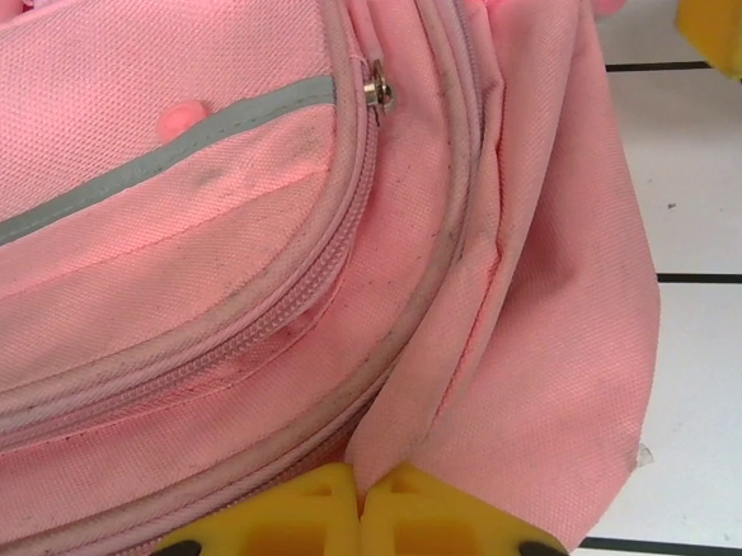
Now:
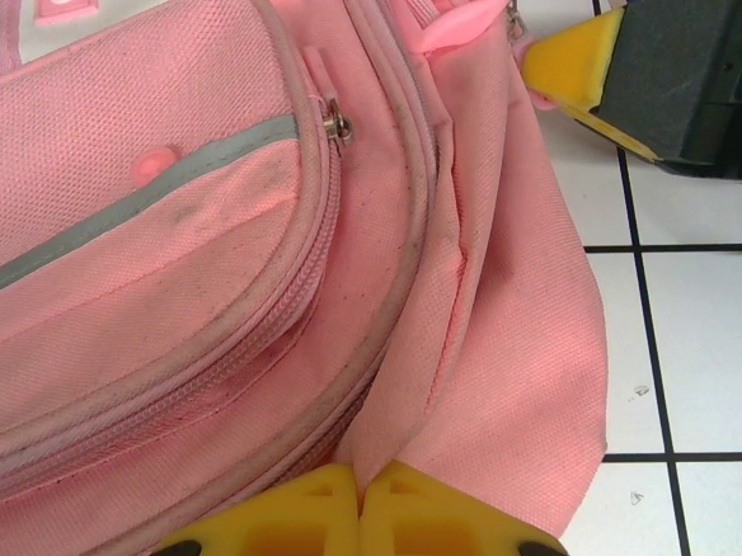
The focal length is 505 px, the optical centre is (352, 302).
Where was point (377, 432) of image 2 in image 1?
moved
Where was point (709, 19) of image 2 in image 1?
out of view
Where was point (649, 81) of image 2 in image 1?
out of view
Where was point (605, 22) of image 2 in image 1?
out of view
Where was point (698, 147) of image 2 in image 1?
out of view
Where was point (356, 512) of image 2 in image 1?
on the gripper
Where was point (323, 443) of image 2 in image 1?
moved
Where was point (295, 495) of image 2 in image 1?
on the gripper
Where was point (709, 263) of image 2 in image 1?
out of view
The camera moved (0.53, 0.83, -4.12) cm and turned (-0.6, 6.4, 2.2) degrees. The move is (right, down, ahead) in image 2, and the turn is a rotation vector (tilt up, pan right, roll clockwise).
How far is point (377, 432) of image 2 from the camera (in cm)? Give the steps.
In image 1: it moved, so can't triangulate
Estimated depth ≈ 8.8 cm
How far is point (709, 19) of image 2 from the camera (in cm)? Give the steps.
In image 1: out of view, so can't triangulate
Estimated depth ≈ 16.5 cm
